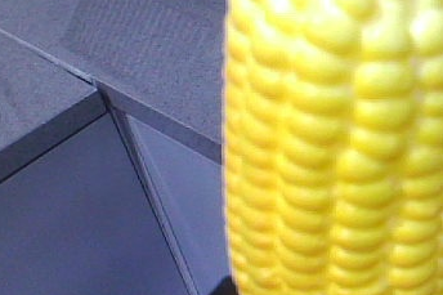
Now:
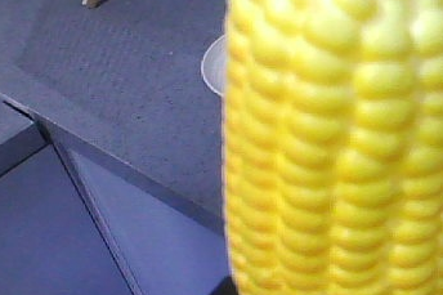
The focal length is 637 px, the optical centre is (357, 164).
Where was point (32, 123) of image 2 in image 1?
[95, 90]
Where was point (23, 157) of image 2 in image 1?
[86, 123]
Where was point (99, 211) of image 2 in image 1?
[151, 179]
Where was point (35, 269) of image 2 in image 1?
[90, 233]
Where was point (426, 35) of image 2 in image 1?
moved
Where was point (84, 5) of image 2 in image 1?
out of view
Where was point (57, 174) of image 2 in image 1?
[114, 141]
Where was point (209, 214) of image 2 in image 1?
hidden
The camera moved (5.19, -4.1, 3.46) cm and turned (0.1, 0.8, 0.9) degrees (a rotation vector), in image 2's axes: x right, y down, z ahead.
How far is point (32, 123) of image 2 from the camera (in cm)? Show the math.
Same point in image 1: (95, 90)
Lens distortion: small
Without the rotation = (95, 90) rotated by (-0.1, -0.8, -0.9) degrees = (83, 95)
Disparity in x = 83 - 32 = 51 px
Pixels from centre = 83 - 357 = -274 px
Depth = (focal length * move right - pixels from centre * move ahead) / disparity = (637 * 5.19 - (-274) * 3.46) / 51 = (3306.03 - (-948.04)) / 51 = 4254.07 / 51 = 83.4 cm
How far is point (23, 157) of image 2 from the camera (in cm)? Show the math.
Same point in image 1: (86, 123)
Lens distortion: small
Without the rotation = (86, 123) rotated by (-0.1, -0.8, -0.9) degrees = (75, 128)
Disparity in x = 75 - 23 = 52 px
Pixels from centre = 75 - 357 = -282 px
Depth = (focal length * move right - pixels from centre * move ahead) / disparity = (637 * 5.19 - (-282) * 3.46) / 52 = (3306.03 - (-975.72)) / 52 = 4281.75 / 52 = 82.3 cm
